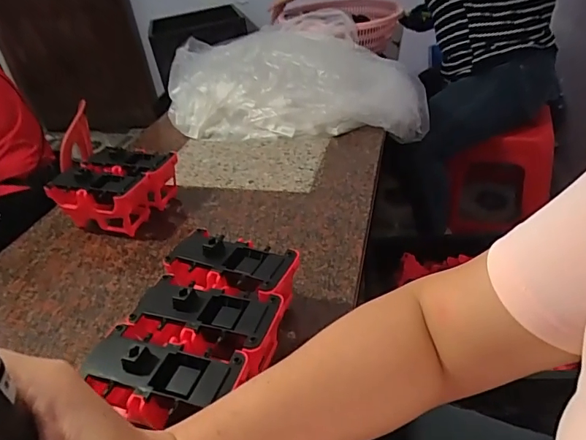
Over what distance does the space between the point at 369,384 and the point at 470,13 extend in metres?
1.296

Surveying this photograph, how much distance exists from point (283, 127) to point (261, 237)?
381 millimetres

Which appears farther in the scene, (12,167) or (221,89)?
(12,167)

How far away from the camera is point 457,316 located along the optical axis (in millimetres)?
302

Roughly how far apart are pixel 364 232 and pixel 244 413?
50.6 centimetres

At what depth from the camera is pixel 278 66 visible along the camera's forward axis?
3.326 ft

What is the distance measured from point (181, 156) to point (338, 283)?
1.790ft

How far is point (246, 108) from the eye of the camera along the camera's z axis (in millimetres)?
1044

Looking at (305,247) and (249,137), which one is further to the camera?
(249,137)

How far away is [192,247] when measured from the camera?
567 mm

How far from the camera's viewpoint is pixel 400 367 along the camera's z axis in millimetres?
297

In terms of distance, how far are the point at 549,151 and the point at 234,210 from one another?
1074 mm

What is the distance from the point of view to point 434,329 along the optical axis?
1.019 ft

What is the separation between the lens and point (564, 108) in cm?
181.5

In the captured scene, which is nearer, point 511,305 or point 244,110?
point 511,305

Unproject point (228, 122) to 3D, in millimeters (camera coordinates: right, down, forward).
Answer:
(-150, -226, 1057)

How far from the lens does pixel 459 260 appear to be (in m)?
1.094

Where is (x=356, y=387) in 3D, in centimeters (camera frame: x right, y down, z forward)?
(3.9, 10.3, 28.0)

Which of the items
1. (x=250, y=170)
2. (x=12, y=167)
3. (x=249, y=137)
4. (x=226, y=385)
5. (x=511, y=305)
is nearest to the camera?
(x=511, y=305)

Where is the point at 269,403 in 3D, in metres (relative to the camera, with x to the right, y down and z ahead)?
(-0.013, 0.103, 0.256)

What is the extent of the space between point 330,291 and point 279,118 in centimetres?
53.1

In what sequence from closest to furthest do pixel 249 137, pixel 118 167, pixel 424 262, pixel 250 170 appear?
pixel 118 167
pixel 250 170
pixel 249 137
pixel 424 262

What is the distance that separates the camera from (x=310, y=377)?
10.93 inches
